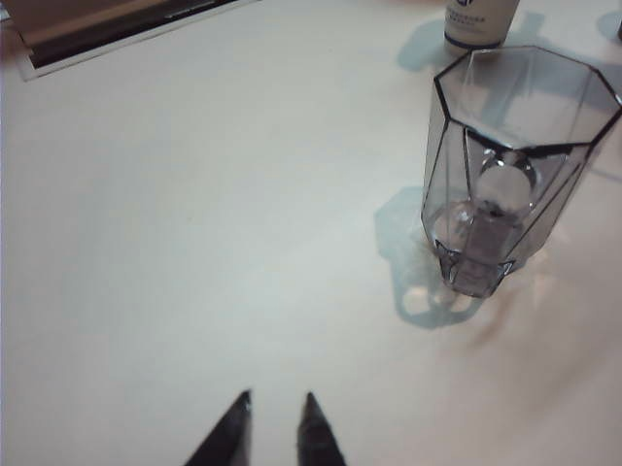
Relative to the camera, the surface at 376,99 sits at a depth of 37 centimetres.
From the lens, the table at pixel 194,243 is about 29 centimetres away.
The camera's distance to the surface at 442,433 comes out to 21 centimetres.
